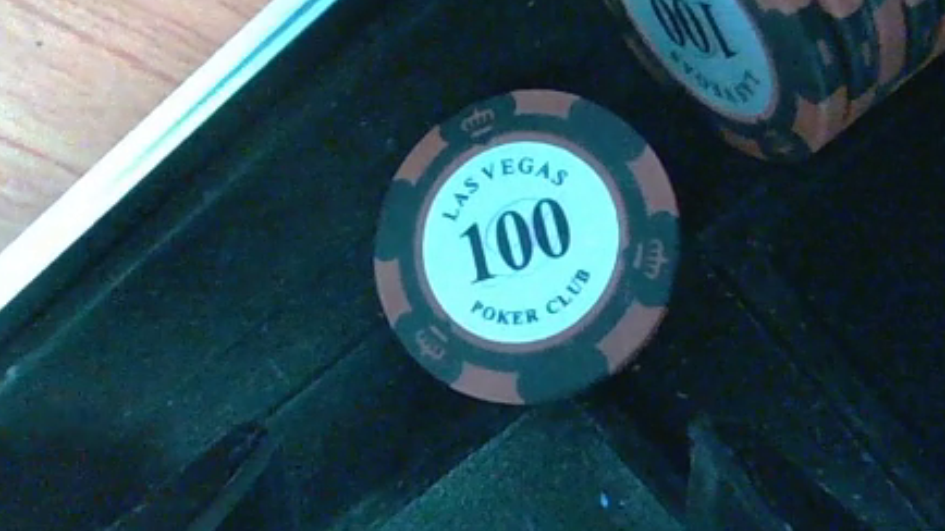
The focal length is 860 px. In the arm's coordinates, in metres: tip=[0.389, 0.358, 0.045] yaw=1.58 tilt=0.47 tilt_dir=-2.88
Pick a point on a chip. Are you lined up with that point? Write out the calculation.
Chip: at (528, 240)
Where the gripper would land: (510, 409)
Gap right in the image ~ 0.003 m
Gap up in the image ~ 0.024 m
Image right, in the arm's axes = (cos(yaw), sin(yaw)) = (cos(1.58), sin(1.58)) = (-0.009, 1.000)
Image up, in the arm's axes = (-sin(yaw), cos(yaw)) = (-1.000, -0.009)
Move = gap right * image right + gap up * image up = 0.003 * (-0.009, 1.000) + 0.024 * (-1.000, -0.009) = (-0.024, 0.003) m
New position = tip + move = (0.389, 0.358) + (-0.024, 0.003) = (0.365, 0.361) m
Distance to move = sqrt((-0.024)**2 + 0.003**2) = 0.024 m
Lined up (within 0.02 m)? 0.024 >= 0.02, so no
